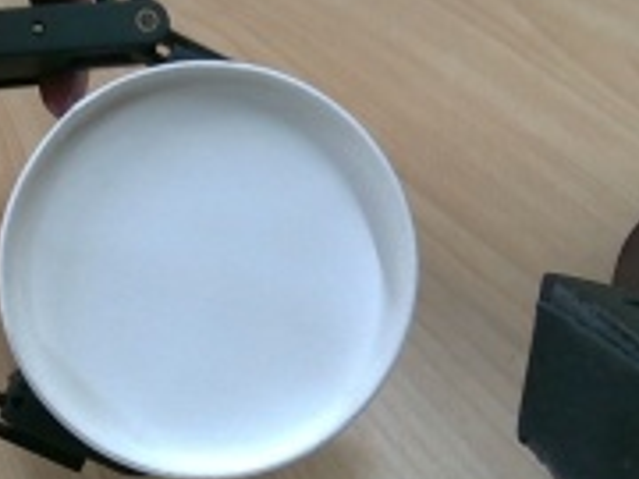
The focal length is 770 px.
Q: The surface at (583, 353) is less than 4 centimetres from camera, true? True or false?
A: false
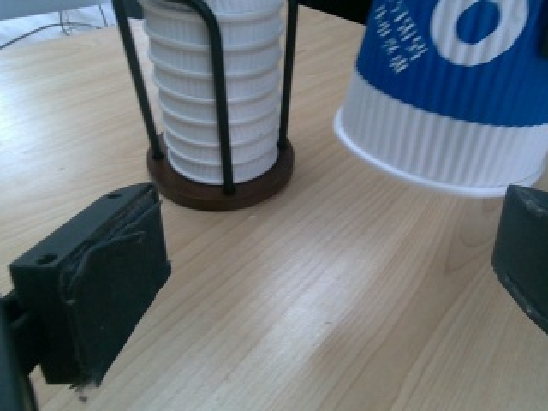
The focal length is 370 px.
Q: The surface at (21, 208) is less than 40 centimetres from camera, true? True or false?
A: true
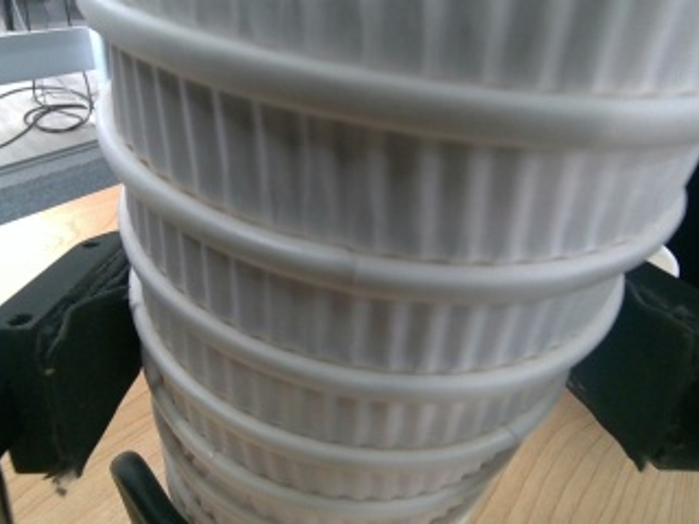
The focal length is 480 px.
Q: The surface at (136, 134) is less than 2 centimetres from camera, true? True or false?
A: false
